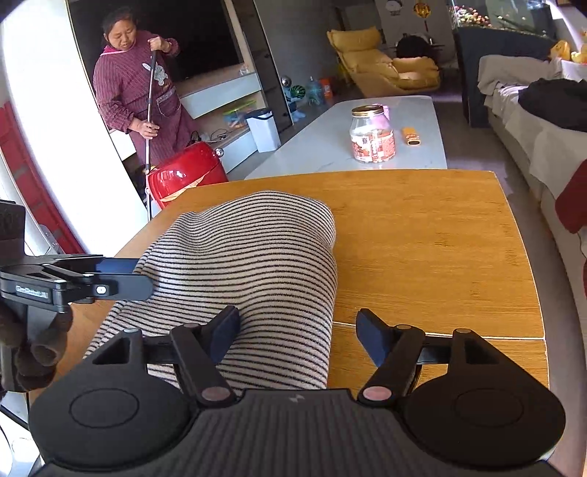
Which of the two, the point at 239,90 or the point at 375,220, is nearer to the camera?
the point at 375,220

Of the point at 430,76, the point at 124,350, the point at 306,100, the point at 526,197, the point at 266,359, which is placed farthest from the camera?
the point at 306,100

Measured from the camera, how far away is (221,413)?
1.87 inches

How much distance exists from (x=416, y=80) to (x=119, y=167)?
2254 millimetres

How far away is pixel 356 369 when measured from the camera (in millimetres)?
176

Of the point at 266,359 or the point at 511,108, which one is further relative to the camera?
the point at 511,108

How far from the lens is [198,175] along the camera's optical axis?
773 mm

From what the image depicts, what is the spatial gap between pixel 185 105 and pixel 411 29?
16.544 ft

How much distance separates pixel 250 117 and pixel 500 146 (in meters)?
2.078

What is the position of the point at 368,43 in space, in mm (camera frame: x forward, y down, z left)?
(2084, -2041, -707)

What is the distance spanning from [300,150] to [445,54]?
4427 mm

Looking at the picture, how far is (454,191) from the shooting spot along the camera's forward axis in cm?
29.8

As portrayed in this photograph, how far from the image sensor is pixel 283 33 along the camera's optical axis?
9.563 feet

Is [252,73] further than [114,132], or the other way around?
[252,73]

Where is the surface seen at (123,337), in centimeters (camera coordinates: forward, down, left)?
(7.8, 3.1, 6.0)

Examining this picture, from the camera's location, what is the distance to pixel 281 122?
2.814 metres

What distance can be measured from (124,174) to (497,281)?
5.835 ft

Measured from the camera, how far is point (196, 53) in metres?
1.780

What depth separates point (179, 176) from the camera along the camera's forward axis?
0.760 metres

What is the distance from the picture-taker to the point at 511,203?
973 mm

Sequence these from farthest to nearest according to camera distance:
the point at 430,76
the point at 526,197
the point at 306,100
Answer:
the point at 306,100
the point at 430,76
the point at 526,197

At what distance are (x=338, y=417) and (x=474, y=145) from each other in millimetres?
2047

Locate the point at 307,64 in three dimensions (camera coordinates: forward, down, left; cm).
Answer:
(353.8, -285.7, -16.5)
